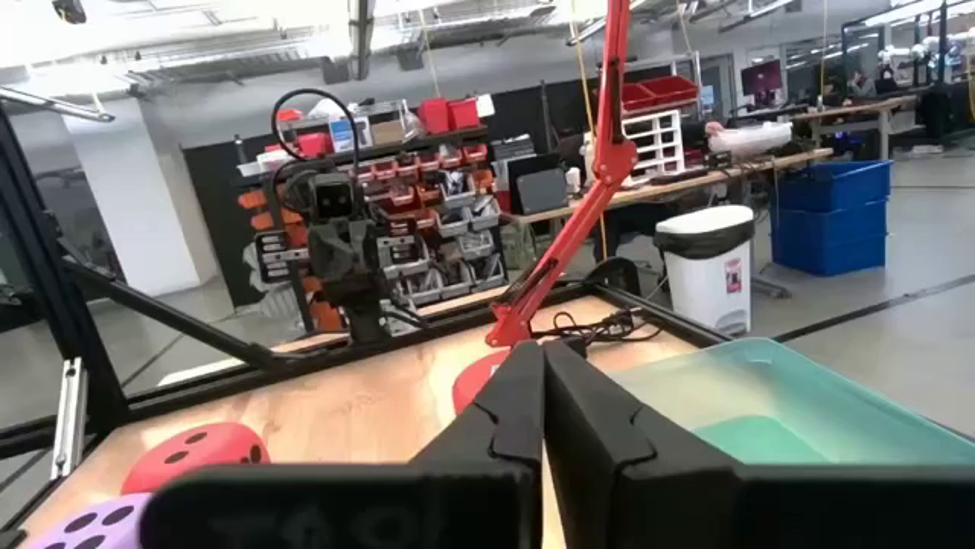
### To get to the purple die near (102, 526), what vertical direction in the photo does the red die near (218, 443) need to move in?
Down

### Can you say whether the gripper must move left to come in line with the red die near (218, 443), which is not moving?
Yes

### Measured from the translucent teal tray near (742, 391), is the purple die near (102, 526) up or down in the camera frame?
Down

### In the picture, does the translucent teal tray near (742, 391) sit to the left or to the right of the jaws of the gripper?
Right

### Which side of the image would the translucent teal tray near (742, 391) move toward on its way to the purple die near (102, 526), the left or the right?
Left

